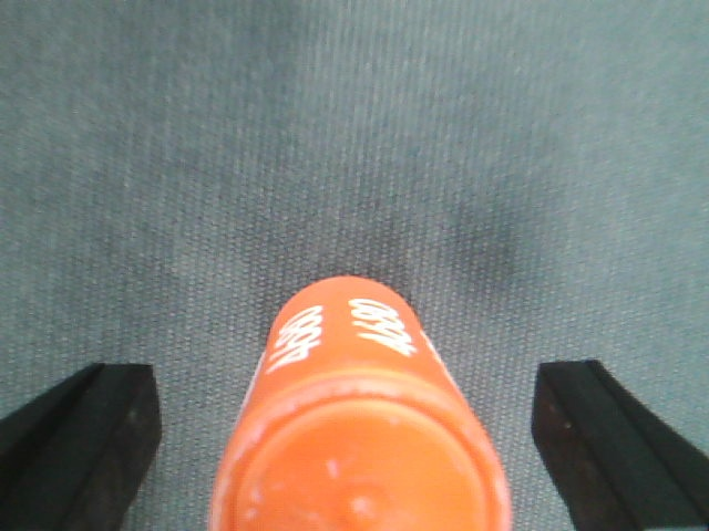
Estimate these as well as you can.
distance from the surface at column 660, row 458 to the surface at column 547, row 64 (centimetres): 12.2
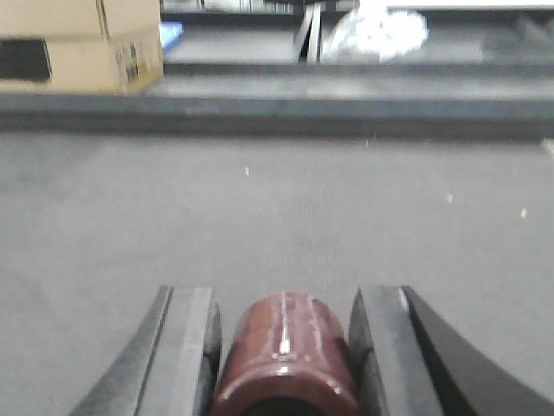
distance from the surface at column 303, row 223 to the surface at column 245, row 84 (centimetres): 44.9
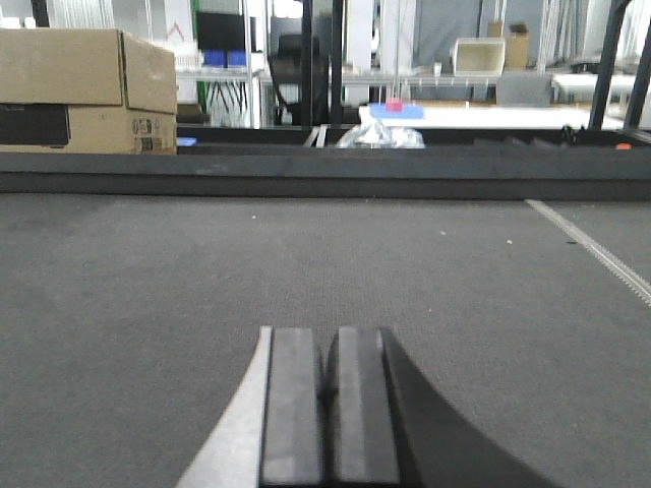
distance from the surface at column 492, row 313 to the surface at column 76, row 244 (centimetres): 55.4
